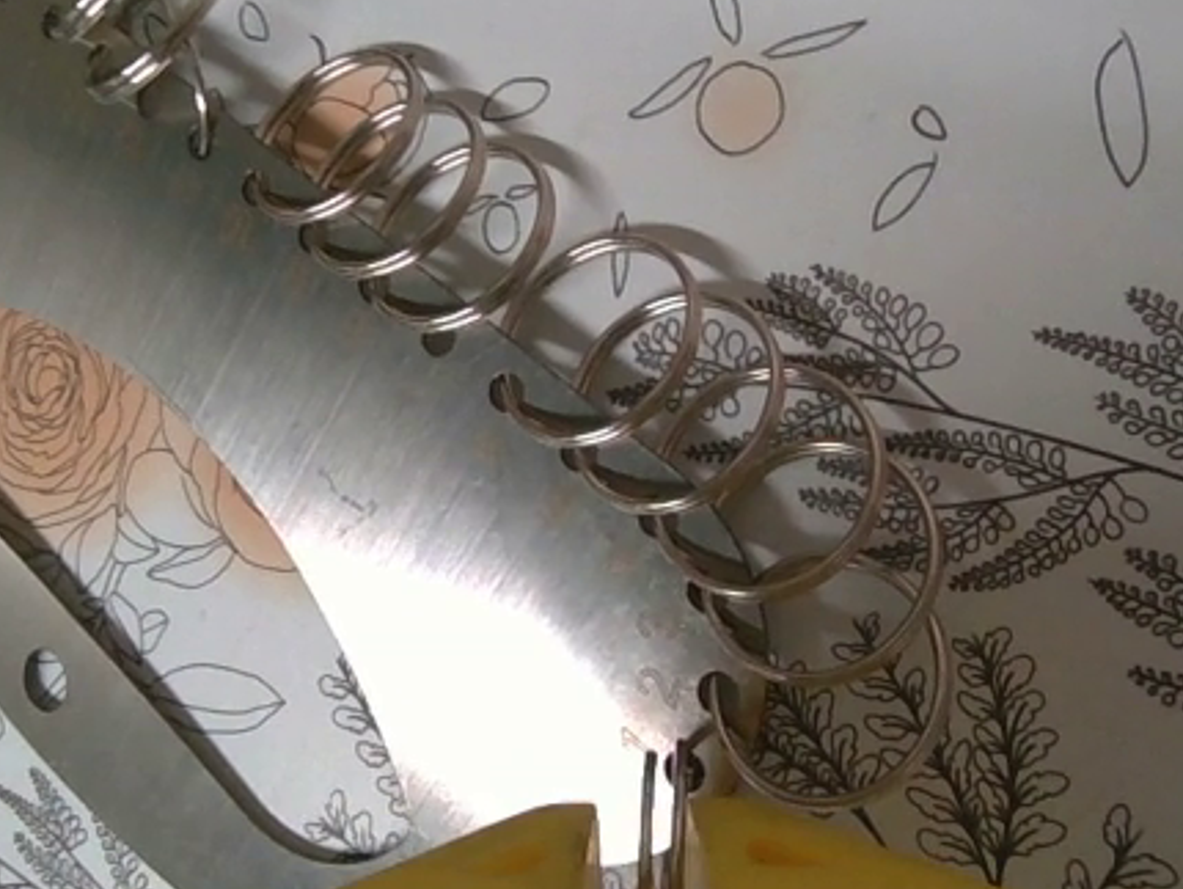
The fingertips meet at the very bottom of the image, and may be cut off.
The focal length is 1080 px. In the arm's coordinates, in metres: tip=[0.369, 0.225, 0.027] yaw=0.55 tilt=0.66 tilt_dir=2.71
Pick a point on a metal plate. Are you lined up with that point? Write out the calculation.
Metal plate: at (502, 612)
Going straight down, the gripper lands at: (689, 817)
Gap right in the image ~ -0.019 m
Gap up in the image ~ 0.020 m
Image right, in the arm's axes = (cos(yaw), sin(yaw)) = (cos(0.55), sin(0.55)) = (0.853, 0.523)
Image up, in the arm's axes = (-sin(yaw), cos(yaw)) = (-0.523, 0.853)
Move = gap right * image right + gap up * image up = -0.019 * (0.853, 0.523) + 0.020 * (-0.523, 0.853) = (-0.027, 0.007) m
New position = tip + move = (0.369, 0.225) + (-0.027, 0.007) = (0.342, 0.232) m
Length of the move = sqrt((-0.027)**2 + 0.007**2) = 0.028 m
Lined up (within 0.02 m)? 0.028 >= 0.02, so no
